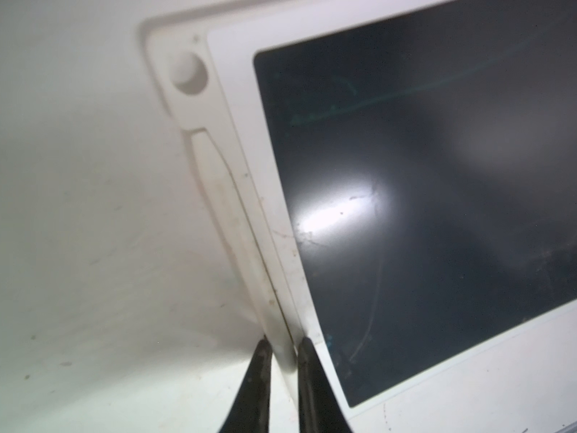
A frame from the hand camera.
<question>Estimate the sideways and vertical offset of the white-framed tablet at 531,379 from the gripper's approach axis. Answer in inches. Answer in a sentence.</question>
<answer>Move the gripper 5.9 inches to the right and 2.5 inches down.</answer>
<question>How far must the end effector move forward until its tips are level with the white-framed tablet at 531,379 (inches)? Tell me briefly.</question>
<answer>Something like 1.1 inches.</answer>
